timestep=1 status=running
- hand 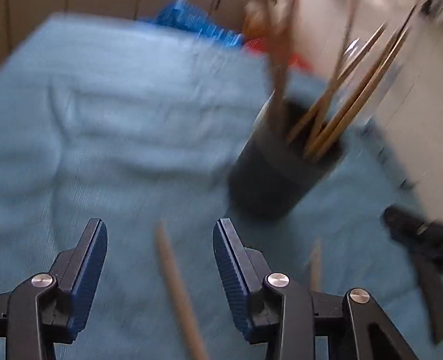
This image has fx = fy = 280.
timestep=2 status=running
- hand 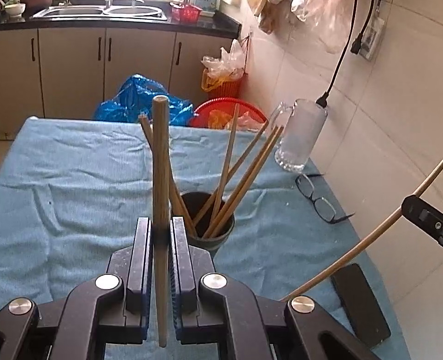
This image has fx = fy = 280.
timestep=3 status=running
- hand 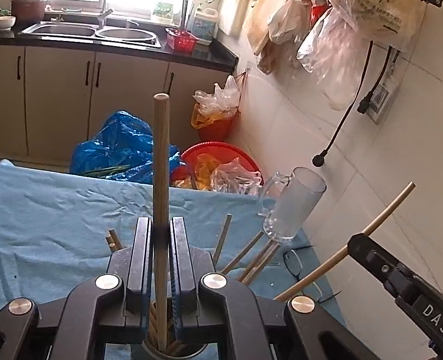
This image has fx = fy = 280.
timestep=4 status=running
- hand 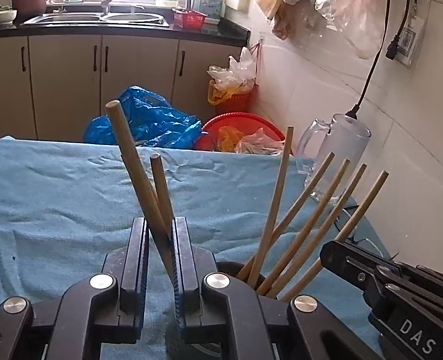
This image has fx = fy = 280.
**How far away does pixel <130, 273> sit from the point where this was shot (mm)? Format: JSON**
{"result_mm": 83}

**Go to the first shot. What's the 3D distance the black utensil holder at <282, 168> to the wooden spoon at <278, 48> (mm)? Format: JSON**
{"result_mm": 88}

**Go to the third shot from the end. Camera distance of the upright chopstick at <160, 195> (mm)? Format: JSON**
{"result_mm": 116}

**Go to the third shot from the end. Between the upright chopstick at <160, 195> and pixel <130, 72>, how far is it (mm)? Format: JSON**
{"result_mm": 1461}

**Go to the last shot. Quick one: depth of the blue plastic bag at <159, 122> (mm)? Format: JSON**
{"result_mm": 715}

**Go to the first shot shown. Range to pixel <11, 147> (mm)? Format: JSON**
{"result_mm": 215}

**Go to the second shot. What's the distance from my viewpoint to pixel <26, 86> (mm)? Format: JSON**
{"result_mm": 1235}

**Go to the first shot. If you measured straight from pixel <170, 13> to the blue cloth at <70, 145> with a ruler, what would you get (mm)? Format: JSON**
{"result_mm": 734}

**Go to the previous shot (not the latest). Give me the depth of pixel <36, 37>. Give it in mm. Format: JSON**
{"result_mm": 1014}

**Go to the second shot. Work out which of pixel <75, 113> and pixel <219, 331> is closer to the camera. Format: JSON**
{"result": "pixel <219, 331>"}

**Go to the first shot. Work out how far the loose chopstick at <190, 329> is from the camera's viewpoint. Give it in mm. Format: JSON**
{"result_mm": 184}

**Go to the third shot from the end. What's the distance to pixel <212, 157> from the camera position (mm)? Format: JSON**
{"result_mm": 611}

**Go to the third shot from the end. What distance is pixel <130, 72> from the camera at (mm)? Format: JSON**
{"result_mm": 1378}

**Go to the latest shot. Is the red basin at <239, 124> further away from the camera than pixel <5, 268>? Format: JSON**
{"result": true}

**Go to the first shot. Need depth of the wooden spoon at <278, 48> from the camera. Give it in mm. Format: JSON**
{"result_mm": 179}

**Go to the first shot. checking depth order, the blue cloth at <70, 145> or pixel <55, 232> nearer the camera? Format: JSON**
{"result": "pixel <55, 232>"}

